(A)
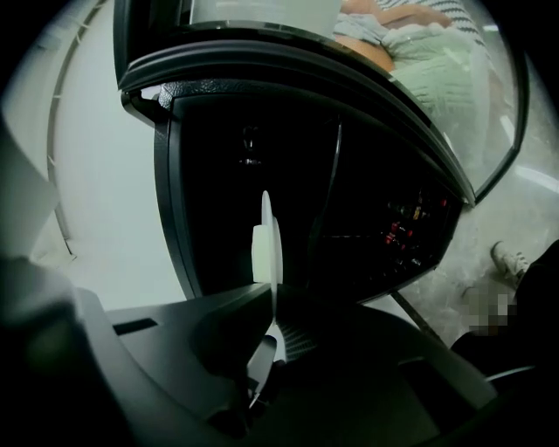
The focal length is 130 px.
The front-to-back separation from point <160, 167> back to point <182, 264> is 0.045m.
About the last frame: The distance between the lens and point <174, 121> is 0.090m.
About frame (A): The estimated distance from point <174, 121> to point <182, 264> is 0.169m.
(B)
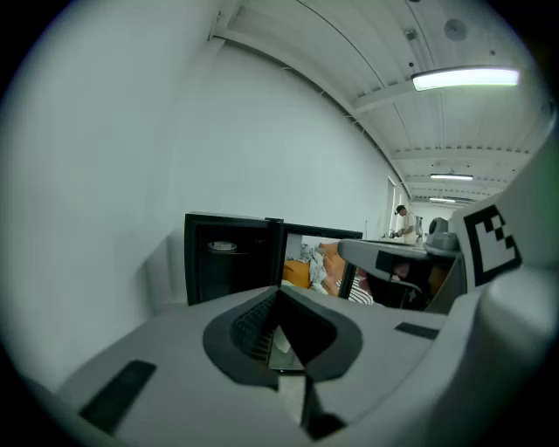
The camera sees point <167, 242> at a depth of 0.705m.
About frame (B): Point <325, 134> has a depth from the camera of 1.385m.
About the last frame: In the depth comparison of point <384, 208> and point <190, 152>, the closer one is point <190, 152>.
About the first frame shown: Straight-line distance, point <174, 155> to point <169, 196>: 0.044m.
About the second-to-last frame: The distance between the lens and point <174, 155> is 0.103m.
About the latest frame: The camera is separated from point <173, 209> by 0.709m.
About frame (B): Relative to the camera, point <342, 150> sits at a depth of 1.593m.
